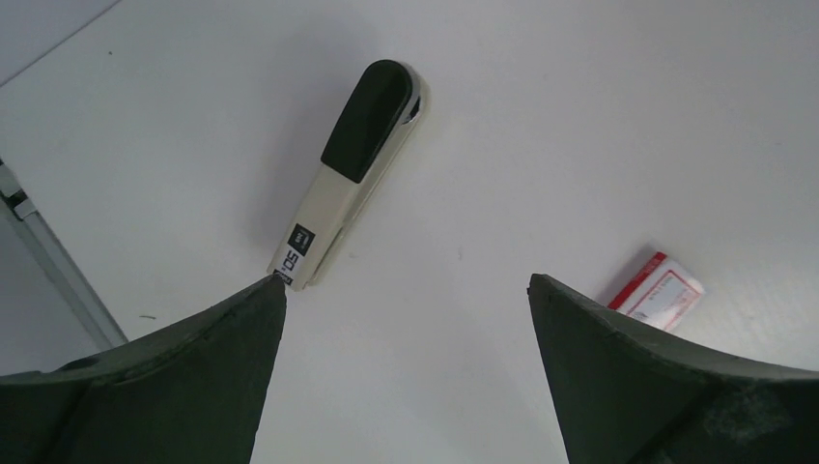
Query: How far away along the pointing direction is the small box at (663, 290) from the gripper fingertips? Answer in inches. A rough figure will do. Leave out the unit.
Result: 2
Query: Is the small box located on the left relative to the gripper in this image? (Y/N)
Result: N
